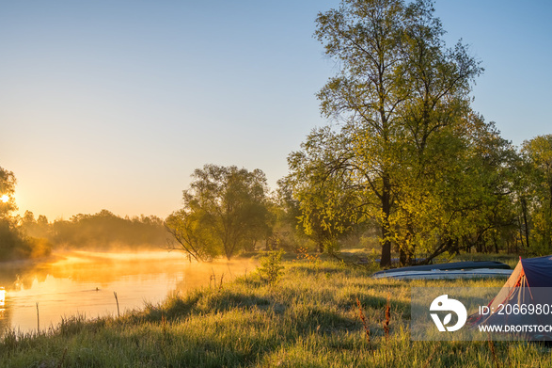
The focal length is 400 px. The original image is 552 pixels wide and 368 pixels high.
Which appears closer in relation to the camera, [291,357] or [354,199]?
[291,357]

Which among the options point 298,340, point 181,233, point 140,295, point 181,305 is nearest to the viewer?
point 298,340

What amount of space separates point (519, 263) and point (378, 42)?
581 inches

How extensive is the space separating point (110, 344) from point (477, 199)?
16.7 meters

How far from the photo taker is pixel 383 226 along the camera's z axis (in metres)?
20.7

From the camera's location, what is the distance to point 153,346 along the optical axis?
269 inches

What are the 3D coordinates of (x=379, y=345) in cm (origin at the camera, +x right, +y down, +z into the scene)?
(178, 280, 697)

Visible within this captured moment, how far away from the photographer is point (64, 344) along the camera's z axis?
7.37 m

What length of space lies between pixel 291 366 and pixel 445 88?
18960 mm

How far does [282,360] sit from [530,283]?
5984 mm

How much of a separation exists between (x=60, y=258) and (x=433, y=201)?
5668 centimetres

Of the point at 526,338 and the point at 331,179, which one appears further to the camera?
the point at 331,179

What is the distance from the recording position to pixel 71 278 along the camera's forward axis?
3074 cm

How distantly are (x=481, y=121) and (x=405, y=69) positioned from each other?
56.3 feet

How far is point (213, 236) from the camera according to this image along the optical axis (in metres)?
43.5

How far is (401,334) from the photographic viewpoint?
7.21m

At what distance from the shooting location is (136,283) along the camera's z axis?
26.7 metres

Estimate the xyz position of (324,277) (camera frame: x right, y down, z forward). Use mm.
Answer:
(2048, 3915, 16821)

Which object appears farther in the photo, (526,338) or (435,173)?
(435,173)

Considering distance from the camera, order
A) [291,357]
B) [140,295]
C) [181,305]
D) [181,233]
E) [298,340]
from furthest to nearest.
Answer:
1. [181,233]
2. [140,295]
3. [181,305]
4. [298,340]
5. [291,357]

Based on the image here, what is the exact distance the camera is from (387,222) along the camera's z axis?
20.5m

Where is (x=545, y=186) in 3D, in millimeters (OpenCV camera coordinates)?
(21171, 209, 31848)

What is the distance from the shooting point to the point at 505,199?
1935 cm
